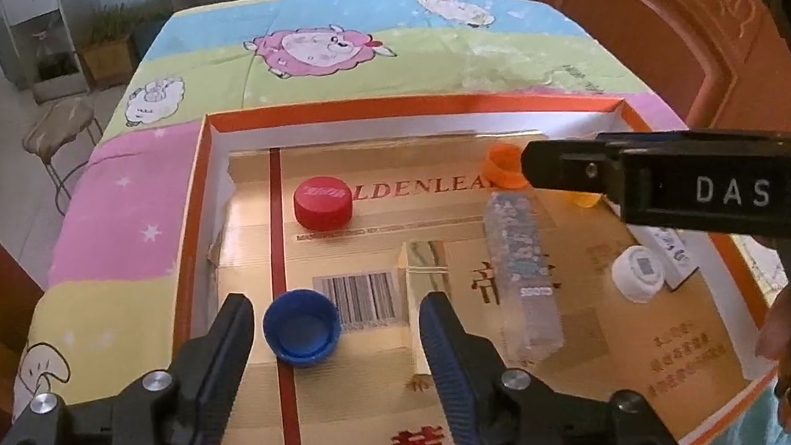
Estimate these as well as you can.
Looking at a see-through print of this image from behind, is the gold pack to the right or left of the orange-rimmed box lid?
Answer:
Left.
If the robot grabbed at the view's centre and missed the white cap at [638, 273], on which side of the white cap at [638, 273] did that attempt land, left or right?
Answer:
Left.
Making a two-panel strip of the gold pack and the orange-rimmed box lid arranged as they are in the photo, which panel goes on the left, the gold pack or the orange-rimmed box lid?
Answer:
The orange-rimmed box lid.
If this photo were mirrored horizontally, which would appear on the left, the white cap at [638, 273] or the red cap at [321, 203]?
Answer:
The white cap.
